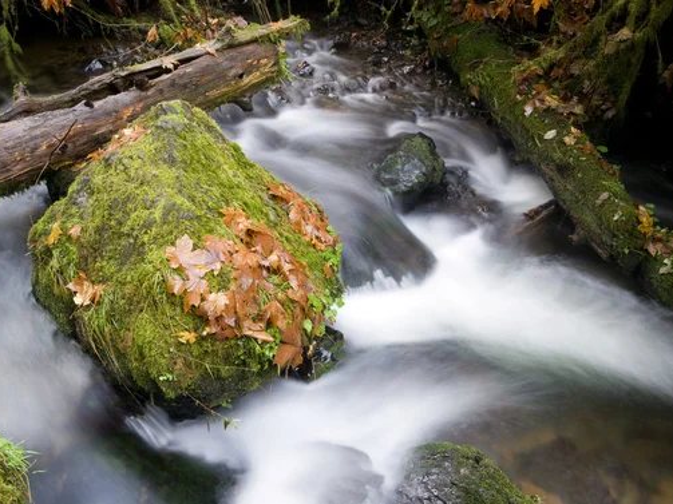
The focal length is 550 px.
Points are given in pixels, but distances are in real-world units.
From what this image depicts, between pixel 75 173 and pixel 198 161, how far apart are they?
1.32 meters

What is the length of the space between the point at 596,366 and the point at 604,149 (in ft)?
9.08

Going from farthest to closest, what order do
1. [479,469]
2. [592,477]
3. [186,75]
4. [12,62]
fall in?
1. [12,62]
2. [186,75]
3. [592,477]
4. [479,469]

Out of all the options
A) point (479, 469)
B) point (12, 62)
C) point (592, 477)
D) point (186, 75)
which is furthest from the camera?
point (12, 62)

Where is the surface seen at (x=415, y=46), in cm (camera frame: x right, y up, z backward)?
(139, 365, -980)

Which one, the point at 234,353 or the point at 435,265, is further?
the point at 435,265

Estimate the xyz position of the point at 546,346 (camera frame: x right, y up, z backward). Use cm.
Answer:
(200, -91, -532)

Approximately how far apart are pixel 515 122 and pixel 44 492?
597cm

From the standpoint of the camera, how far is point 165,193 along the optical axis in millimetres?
3774

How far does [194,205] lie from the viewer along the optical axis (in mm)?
3777

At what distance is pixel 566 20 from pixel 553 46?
37 centimetres

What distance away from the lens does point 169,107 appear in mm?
4430

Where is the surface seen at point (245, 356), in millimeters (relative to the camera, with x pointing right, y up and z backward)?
(-565, -647, -3406)

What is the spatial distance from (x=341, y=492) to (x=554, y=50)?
5.59m

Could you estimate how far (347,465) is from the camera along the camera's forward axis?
3985 mm

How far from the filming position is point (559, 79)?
6930 millimetres

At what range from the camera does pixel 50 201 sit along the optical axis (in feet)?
17.3

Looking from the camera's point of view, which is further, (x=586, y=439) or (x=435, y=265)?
(x=435, y=265)

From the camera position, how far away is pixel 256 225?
3.92 m

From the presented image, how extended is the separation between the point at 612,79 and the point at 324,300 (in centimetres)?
502

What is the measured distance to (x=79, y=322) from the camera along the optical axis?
12.0 feet

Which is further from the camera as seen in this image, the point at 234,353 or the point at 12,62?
the point at 12,62

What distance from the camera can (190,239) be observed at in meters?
3.52
